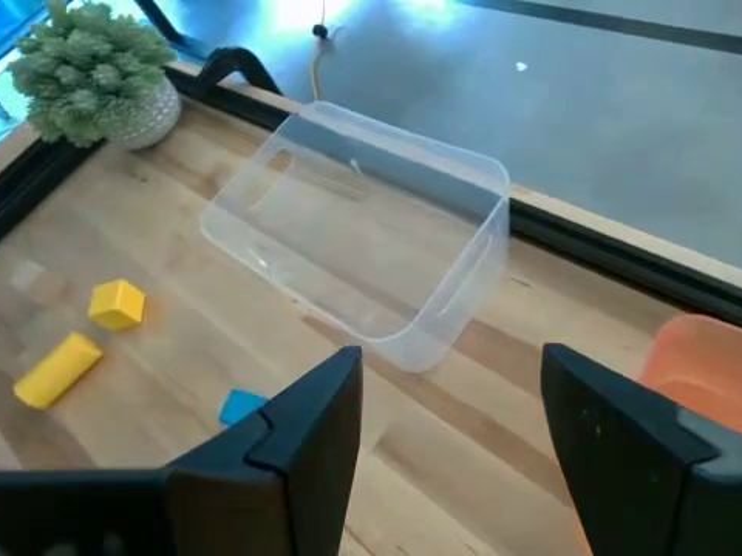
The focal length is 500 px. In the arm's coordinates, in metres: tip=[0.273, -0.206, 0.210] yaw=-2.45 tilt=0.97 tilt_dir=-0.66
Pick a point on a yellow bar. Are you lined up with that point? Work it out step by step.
Yellow bar: at (71, 357)
Spot straight below the gripper: (541, 512)
Offset right in the image ≈ -0.362 m
Offset up in the image ≈ 0.124 m
Image right, in the arm's axes = (cos(yaw), sin(yaw)) = (cos(-2.45), sin(-2.45)) = (-0.770, -0.638)
Image up, in the arm's axes = (-sin(yaw), cos(yaw)) = (0.638, -0.770)
Move = offset right × image right + offset up × image up = -0.362 × (-0.770, -0.638) + 0.124 × (0.638, -0.770) = (0.358, 0.135) m
Goal = tip + move = (0.273, -0.206) + (0.358, 0.135) = (0.631, -0.071) m
Length of the move = √(0.358² + 0.135²) = 0.383 m
Lined up (within 0.02 m)? 0.383 ≥ 0.02, so no
